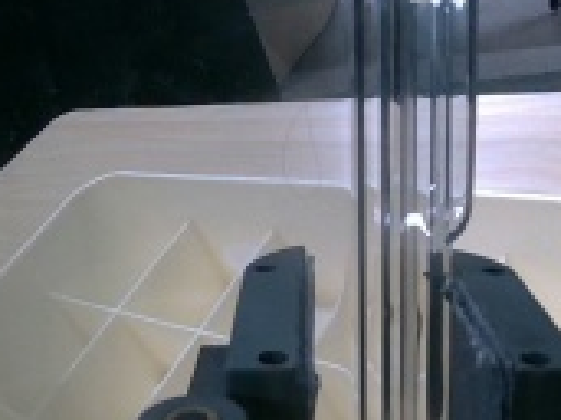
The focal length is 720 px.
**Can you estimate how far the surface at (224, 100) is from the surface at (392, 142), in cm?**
Roughly 7.9 centimetres in a straight line.

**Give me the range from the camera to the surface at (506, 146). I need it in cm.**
Close to 38.7 centimetres.

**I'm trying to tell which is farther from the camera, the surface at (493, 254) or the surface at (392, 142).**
I think the surface at (493, 254).

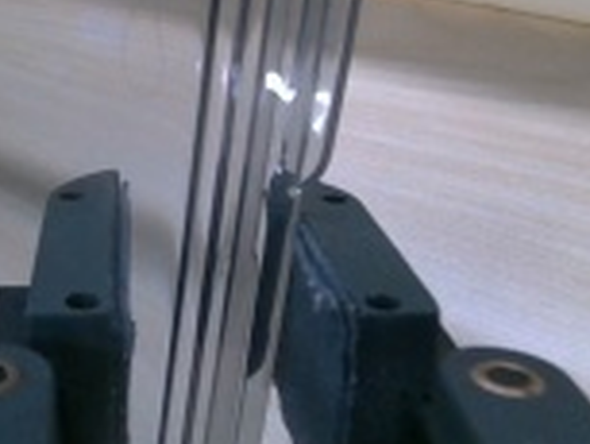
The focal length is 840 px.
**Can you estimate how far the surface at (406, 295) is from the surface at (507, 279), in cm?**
Roughly 10.2 centimetres in a straight line.

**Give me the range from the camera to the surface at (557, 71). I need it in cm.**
Close to 20.3 centimetres.

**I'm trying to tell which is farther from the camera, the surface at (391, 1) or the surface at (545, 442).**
I think the surface at (391, 1).

